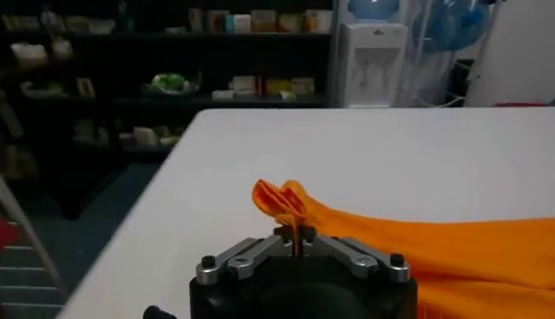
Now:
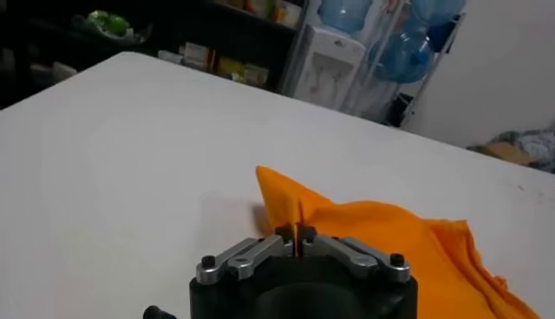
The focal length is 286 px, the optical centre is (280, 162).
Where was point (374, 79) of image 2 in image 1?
[424, 55]
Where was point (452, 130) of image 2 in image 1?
[533, 80]
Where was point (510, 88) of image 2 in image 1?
out of view
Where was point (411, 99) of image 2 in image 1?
[472, 62]
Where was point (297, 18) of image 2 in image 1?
[329, 22]
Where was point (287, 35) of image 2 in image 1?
[324, 40]
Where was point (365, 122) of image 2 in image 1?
[433, 110]
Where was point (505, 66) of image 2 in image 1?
out of view
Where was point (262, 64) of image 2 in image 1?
[306, 75]
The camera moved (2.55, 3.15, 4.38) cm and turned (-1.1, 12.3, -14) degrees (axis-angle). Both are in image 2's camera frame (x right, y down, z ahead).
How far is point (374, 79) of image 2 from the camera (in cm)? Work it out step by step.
Same point in image 1: (424, 55)
Lens distortion: small
With the camera's turn undone = (424, 55) rotated by (1.1, -12.3, 14) degrees = (374, 86)
Parallax in y = 86 - 79 = 7 px, too small to triangulate
Estimated depth ≈ 197.6 cm
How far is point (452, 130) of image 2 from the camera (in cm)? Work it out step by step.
Same point in image 1: (533, 80)
Lens distortion: small
With the camera's turn undone = (533, 80) rotated by (1.1, -12.3, 14) degrees = (451, 134)
Parallax in y = 134 - 130 = 4 px, too small to triangulate
Estimated depth ≈ 219.2 cm
